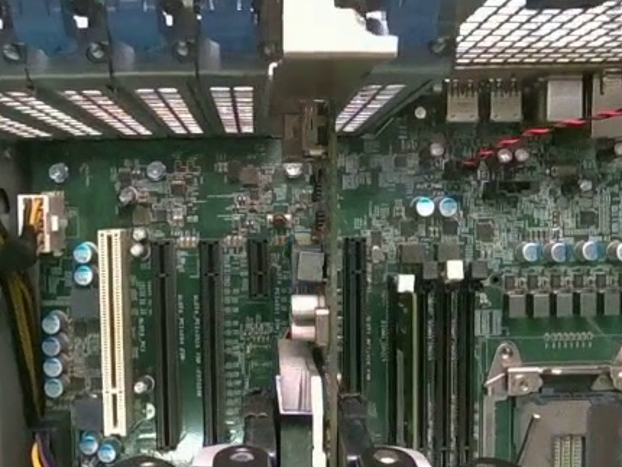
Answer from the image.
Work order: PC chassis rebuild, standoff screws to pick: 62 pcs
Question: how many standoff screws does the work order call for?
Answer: It calls for 62 pcs.

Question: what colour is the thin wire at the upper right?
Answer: Red

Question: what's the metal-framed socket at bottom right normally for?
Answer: It holds the processor and connects it to the board.

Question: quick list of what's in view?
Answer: Motherboard, expansion slots, memory slots, CPU socket, capacitors, wires, metal case, gripper tips

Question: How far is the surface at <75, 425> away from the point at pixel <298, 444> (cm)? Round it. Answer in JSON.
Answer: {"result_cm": 15}

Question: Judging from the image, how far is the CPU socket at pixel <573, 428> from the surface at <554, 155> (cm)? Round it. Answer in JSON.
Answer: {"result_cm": 12}

